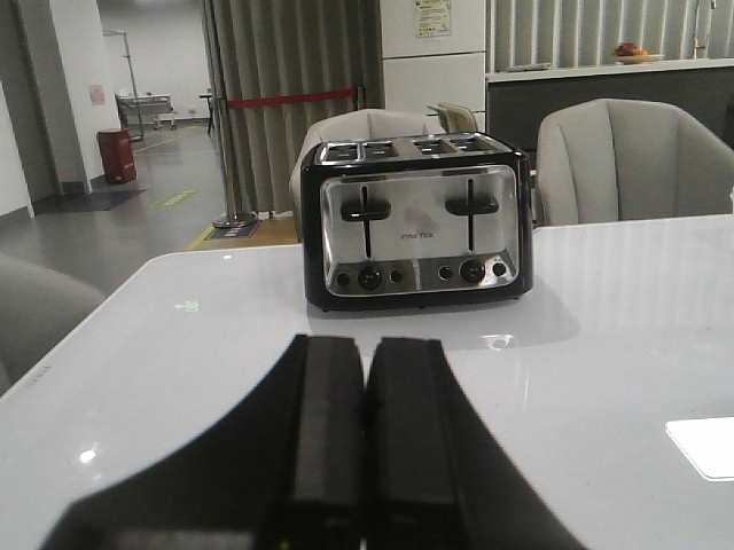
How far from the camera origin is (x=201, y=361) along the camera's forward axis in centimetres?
57.5

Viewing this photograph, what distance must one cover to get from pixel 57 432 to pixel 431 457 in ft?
1.613

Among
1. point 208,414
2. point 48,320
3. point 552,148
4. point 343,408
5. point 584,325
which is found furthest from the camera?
point 552,148

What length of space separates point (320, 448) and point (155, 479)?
2.3 cm

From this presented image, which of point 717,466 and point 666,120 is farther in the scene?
point 666,120

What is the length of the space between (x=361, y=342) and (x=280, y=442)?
1.680 ft

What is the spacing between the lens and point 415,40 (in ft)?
10.729

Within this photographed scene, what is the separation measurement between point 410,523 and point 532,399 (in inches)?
16.81

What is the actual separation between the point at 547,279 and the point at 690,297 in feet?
0.521

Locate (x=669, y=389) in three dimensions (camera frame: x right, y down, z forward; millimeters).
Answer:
(248, 115, 468)

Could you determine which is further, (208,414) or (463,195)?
(463,195)

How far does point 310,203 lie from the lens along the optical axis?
616 millimetres

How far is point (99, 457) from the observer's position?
1.434 feet

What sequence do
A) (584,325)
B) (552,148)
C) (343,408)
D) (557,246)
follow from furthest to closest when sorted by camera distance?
(552,148) → (557,246) → (584,325) → (343,408)

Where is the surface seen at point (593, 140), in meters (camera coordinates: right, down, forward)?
(0.556, -0.269, 1.395)

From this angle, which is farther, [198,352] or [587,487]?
[198,352]

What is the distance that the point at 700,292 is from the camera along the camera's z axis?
25.51 inches

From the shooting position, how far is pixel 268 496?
0.224ft

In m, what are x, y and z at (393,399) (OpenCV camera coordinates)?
(0.004, 0.025, 0.094)

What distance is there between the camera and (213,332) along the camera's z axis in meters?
0.635

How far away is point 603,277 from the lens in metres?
0.714

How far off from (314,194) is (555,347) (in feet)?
0.962

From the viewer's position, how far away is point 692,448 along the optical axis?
39.7cm
